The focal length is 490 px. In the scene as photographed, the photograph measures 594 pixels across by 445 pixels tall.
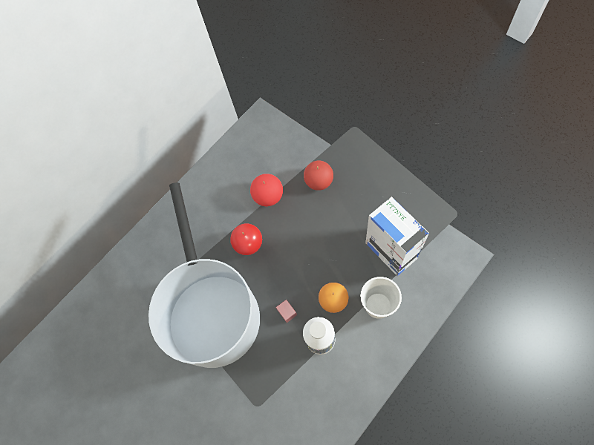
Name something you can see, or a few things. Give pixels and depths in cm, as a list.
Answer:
- cup (381,297): 102.8 cm
- block (286,311): 101.2 cm
- bottle (319,335): 89.3 cm
- pot (202,306): 105.3 cm

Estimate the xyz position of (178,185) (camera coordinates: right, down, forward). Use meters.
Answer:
(-0.243, -0.077, 1.013)

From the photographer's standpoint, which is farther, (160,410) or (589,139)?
(589,139)

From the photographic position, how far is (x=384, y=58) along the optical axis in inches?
87.63

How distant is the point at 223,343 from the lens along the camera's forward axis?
1.021m

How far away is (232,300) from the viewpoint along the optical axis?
105.3 cm

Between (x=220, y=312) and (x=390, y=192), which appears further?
(x=390, y=192)

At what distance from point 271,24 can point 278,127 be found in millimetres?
1356

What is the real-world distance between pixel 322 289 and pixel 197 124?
0.644 meters

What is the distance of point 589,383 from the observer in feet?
5.454

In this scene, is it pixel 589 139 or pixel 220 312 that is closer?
pixel 220 312

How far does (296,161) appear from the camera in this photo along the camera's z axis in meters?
1.168

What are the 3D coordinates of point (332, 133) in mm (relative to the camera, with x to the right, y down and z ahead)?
(150, -382, 2108)

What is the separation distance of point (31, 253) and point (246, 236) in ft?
1.734

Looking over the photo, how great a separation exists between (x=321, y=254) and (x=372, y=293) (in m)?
0.138

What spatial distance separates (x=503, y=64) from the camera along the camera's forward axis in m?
2.160

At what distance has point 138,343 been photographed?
1.041 metres

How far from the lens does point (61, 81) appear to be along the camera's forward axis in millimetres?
942
